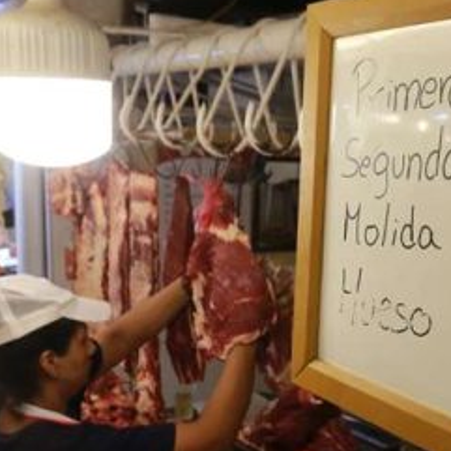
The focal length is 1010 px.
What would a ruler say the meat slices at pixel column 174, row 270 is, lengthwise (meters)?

roughly 0.41 meters

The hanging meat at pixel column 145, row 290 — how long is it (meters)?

roughly 0.55 meters

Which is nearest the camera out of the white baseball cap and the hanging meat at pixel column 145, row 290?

the white baseball cap

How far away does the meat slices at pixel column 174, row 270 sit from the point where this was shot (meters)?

roughly 2.01 meters

